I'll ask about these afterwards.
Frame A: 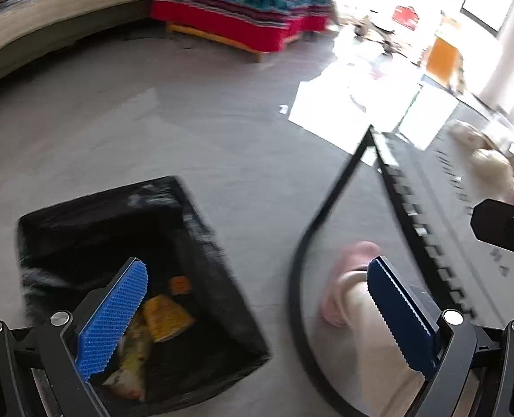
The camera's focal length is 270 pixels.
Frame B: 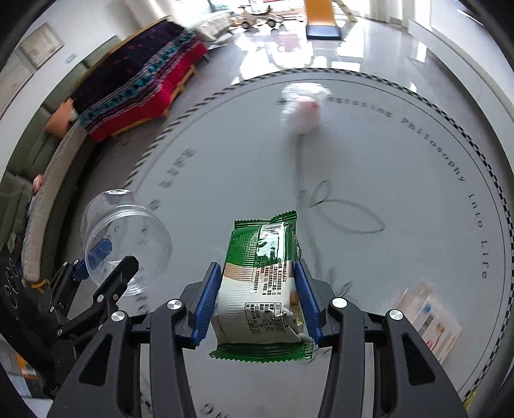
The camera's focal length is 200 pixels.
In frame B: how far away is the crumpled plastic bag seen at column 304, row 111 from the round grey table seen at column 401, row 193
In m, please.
0.164

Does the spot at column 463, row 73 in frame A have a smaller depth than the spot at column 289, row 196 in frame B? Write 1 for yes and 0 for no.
0

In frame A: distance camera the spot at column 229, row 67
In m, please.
1.173

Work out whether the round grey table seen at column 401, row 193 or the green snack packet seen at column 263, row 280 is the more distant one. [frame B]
round grey table

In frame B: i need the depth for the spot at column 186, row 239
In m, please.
0.248

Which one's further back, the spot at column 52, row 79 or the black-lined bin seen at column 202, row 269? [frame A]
spot at column 52, row 79

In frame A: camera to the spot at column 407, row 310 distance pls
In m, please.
0.075

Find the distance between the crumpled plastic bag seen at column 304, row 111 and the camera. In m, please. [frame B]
0.227

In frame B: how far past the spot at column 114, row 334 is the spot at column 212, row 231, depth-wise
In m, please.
0.193

